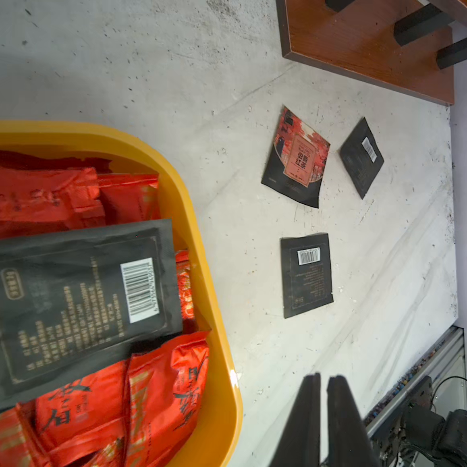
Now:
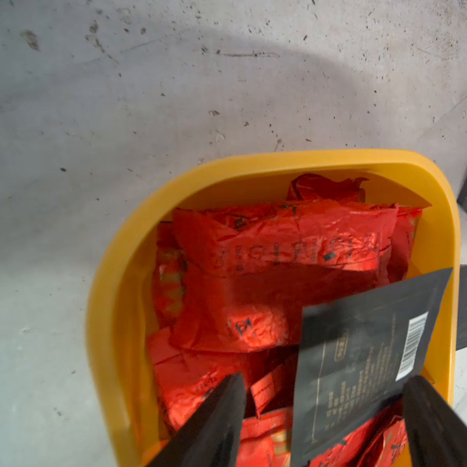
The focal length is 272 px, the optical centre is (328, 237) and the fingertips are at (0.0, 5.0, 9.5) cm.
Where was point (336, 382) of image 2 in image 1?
[25, 321]
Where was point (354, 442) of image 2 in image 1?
[105, 388]
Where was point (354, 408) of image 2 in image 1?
[70, 348]
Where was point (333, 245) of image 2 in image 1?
out of view
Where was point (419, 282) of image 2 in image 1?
[121, 230]
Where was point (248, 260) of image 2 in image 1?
out of view
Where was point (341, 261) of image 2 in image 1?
[9, 214]
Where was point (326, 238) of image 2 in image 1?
out of view
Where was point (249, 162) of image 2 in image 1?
out of view
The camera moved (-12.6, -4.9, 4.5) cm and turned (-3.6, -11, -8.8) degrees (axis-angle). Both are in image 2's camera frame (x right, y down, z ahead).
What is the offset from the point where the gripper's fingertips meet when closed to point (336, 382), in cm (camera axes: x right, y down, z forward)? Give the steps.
Same point in image 1: (25, 321)
Lens distortion: small
Corrected for the turn = (25, 321) rotated by (3.6, 11, 8.8) degrees = (119, 255)
Disparity in x = 119 − 336 = -217 px
Pixels from centre = 119 − 328 = -209 px
Depth = (focal length × move right − pixels from centre × move ahead) ÷ disparity = (272 × (-12.6) − (-209) × 4.5) ÷ (-217) = (-3427.2 − (-940.5)) ÷ (-217) = -2486.7 ÷ (-217) = 11.5 cm
Right of the camera ≈ 0.4 cm
Down from the camera ≈ 5.8 cm
Offset = (right, down, depth) − fingertips = (0.4, 5.8, 11.5) − (0.0, 5.0, 9.5) = (0.4, 0.8, 2.0) cm
Would the fingertips close on that exact spot? maybe
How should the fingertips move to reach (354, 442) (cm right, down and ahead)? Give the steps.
Same point in image 1: (105, 388)
Lens distortion: small
Corrected for the turn = (105, 388) rotated by (3.6, 11, 8.8) degrees = (170, 323)
Disparity in x = 170 − 354 = -184 px
Pixels from centre = 170 − 328 = -158 px
Depth = (focal length × move right − pixels from centre × move ahead) ÷ disparity = (272 × (-12.6) − (-158) × 4.5) ÷ (-184) = (-3427.2 − (-711)) ÷ (-184) = -2716.2 ÷ (-184) = 14.8 cm
Right of the camera ≈ 1.5 cm
Down from the camera ≈ 10.5 cm
Offset = (right, down, depth) − fingertips = (1.5, 10.5, 14.8) − (0.0, 5.0, 9.5) = (1.5, 5.5, 5.3) cm
Would the fingertips close on that exact spot? no
